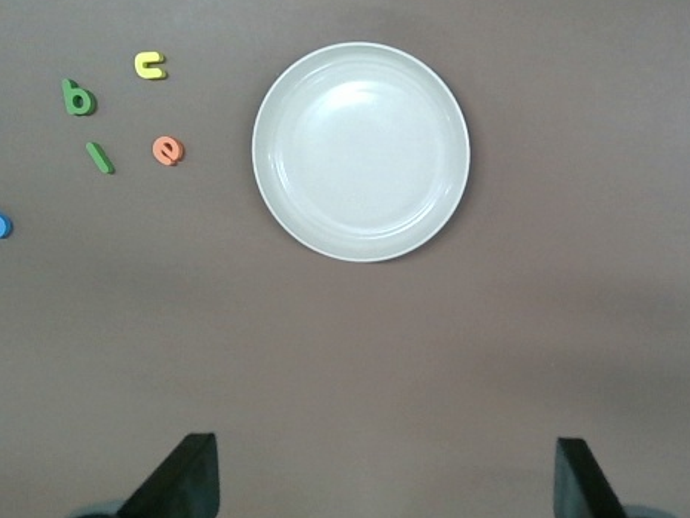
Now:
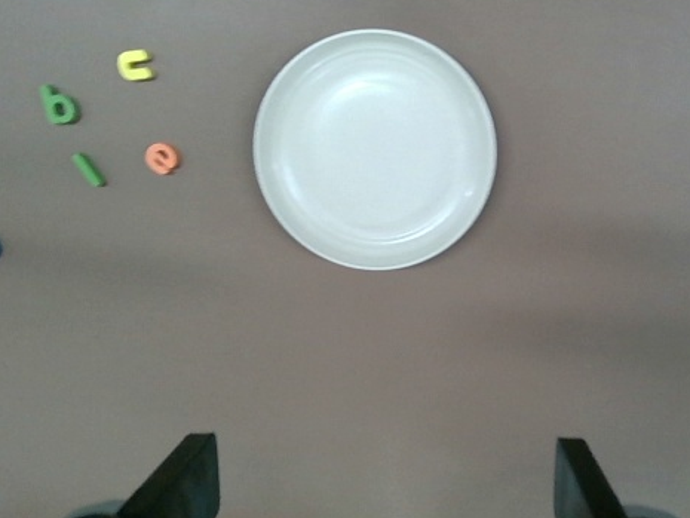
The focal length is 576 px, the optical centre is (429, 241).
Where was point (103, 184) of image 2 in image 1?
[111, 172]
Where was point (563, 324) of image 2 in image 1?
[529, 322]
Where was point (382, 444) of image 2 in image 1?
[355, 431]
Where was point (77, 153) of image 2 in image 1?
[91, 142]
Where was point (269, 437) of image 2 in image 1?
[249, 419]
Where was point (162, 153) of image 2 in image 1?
[168, 146]
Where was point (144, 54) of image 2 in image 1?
[158, 55]
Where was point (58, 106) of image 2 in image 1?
[77, 98]
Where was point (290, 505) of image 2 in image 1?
[265, 487]
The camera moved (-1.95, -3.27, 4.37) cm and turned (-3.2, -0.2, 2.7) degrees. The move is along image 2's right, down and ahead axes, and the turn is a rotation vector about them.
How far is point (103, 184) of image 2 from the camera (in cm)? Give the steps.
In image 1: (111, 172)
Lens distortion: small
Corrected for the turn = (111, 172) rotated by (3.2, 0.2, -2.7) degrees = (108, 154)
Shift in y = 154 - 184 = -30 px
Pixels from centre = 154 - 241 = -87 px
Depth = (focal length * move down - pixels from centre * move ahead) / shift = (576 * (-3.27) - (-87) * 4.37) / (-30) = (-1883.52 - (-380.19)) / (-30) = -1503.33 / (-30) = 50.1 cm
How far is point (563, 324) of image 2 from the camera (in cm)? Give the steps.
In image 1: (529, 322)
Lens distortion: small
Corrected for the turn = (529, 322) rotated by (3.2, 0.2, -2.7) degrees = (533, 285)
Shift in y = 285 - 324 = -39 px
Pixels from centre = 285 - 241 = 44 px
Depth = (focal length * move down - pixels from centre * move ahead) / shift = (576 * (-3.27) - 44 * 4.37) / (-39) = (-1883.52 - 192.28) / (-39) = -2075.8 / (-39) = 53.2 cm
